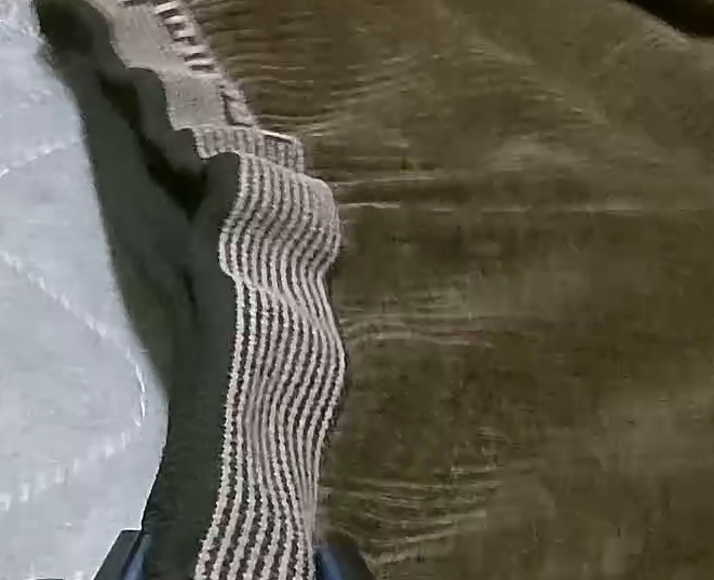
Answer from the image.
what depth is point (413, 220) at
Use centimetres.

~27 cm

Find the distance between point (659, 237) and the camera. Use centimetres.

~30 cm

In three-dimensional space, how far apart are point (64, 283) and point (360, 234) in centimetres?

~10 cm

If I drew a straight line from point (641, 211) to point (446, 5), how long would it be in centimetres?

~15 cm

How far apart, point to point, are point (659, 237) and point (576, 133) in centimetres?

~6 cm

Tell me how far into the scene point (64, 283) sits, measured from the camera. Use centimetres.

~25 cm

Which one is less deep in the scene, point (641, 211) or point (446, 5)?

point (641, 211)

